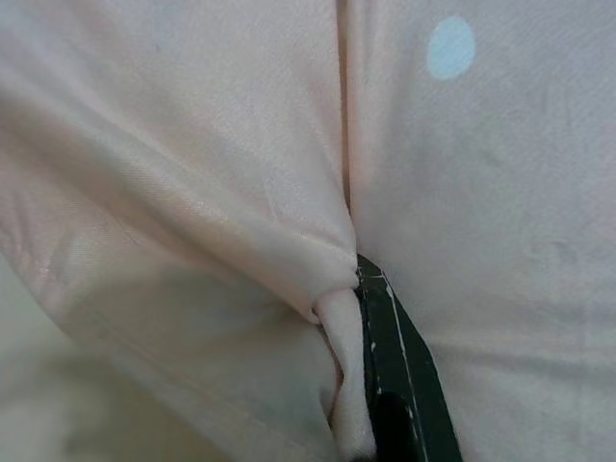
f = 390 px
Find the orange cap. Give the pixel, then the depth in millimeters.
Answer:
Can't see any orange cap.
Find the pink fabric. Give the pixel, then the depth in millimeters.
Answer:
(192, 192), 85 mm
